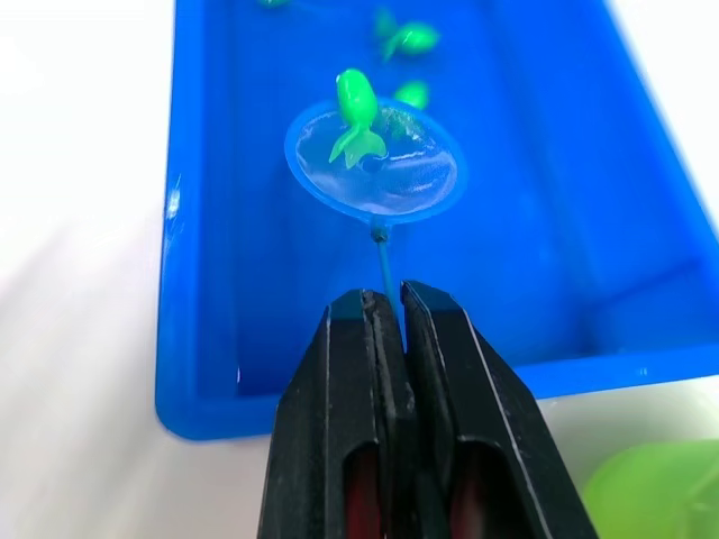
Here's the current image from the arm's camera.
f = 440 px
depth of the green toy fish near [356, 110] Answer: roughly 18.3 centimeters
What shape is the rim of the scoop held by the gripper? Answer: The rim is round, like a hoop.
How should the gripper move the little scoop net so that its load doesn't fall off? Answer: Keep the net level and move it slowly and smoothly.
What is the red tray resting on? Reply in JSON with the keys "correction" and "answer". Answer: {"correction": "The tray is blue, not red.", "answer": "It is resting on a white surface."}
